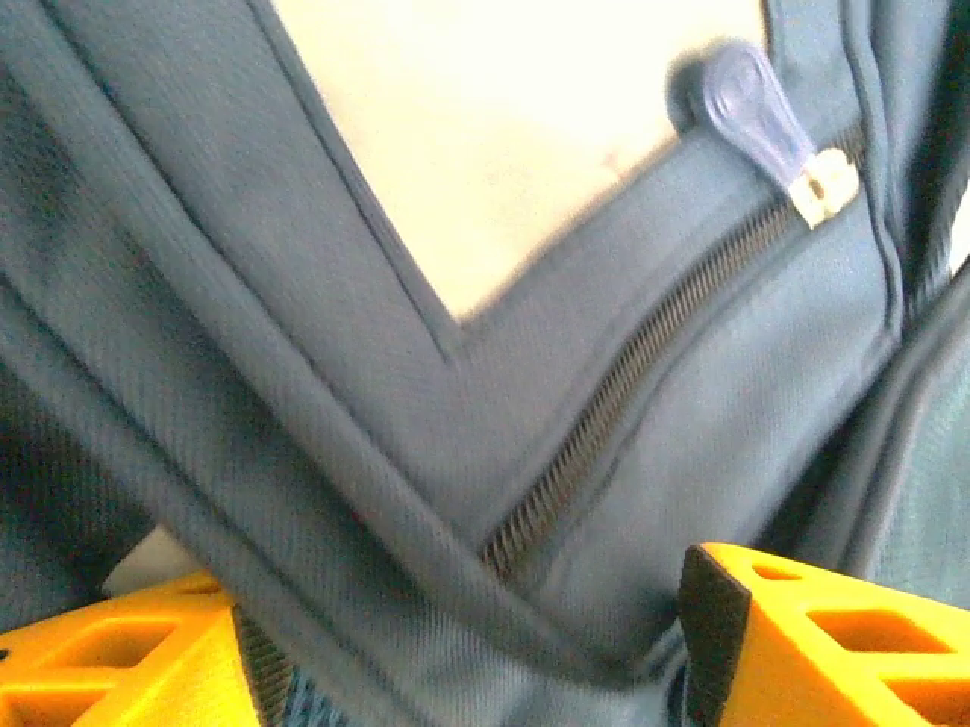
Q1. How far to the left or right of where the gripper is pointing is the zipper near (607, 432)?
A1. 2.1 centimeters to the right

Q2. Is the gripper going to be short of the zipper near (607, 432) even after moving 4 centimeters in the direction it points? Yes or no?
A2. No

